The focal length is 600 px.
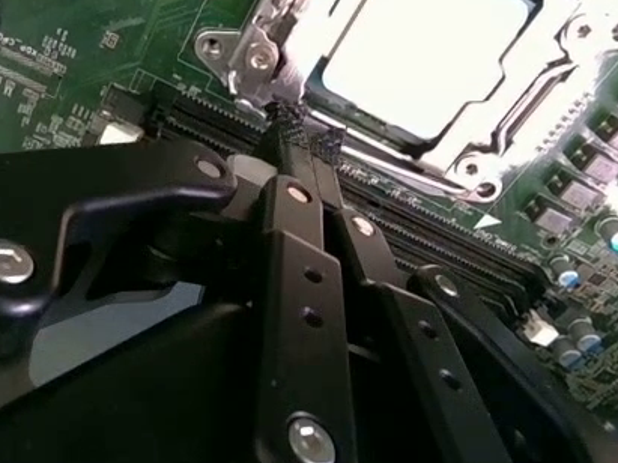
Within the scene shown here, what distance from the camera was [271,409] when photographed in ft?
0.21

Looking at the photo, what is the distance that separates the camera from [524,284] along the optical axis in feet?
0.68

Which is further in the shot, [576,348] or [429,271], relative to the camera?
[576,348]

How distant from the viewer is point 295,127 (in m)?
0.15

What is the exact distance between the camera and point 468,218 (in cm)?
19.6

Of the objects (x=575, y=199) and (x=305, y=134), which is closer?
(x=305, y=134)

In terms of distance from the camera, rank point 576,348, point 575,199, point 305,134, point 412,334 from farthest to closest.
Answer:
point 576,348 > point 575,199 > point 305,134 > point 412,334

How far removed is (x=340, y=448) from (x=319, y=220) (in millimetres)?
55

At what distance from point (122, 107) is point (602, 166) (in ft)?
0.45

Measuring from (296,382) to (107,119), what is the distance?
0.12 meters

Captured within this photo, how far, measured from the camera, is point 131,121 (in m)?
0.15

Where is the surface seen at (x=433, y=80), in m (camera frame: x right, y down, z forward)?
(0.033, -0.040, 0.160)

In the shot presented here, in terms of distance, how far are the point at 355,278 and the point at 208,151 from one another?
38mm

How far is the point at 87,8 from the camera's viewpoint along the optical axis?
0.15 metres

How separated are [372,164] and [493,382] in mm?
88

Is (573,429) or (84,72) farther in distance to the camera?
(84,72)

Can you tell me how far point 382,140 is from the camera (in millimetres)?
173

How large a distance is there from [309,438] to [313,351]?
1.4 centimetres

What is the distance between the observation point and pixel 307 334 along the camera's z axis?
80mm

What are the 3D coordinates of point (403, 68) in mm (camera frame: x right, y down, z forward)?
(25, -43, 157)

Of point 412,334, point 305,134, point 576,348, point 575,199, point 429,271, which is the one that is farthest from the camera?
point 576,348

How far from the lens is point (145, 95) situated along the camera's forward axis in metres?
0.15

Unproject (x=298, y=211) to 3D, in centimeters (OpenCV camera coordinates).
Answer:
(-0.2, -0.4, 11.3)
